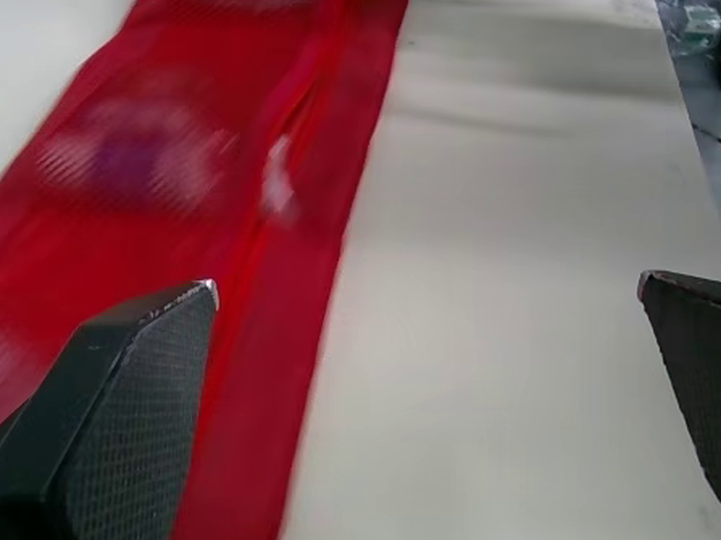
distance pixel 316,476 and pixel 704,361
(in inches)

Estimated: 6.2 in.

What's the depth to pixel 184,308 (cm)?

I'd estimate 8.9 cm.

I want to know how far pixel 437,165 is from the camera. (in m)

The camera is 0.312 m from pixel 437,165.

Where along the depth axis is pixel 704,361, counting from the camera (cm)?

Maybe 8.4 cm.

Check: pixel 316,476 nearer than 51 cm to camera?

Yes

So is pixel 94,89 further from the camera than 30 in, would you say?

No

